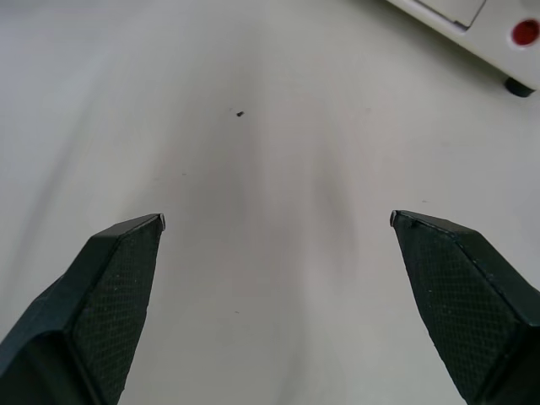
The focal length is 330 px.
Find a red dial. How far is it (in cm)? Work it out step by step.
Pixel: (525, 32)
Opposite edges: (525, 20), (525, 45)
Apparent size = 45 - 20 = 25 px
True size: about 1.3 cm
Distance from the camera = focal length * true size / apparent size = 330 * 1.3 / 25 = 17.2 cm
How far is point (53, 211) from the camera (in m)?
0.15
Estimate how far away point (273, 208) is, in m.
0.16
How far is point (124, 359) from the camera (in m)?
0.07
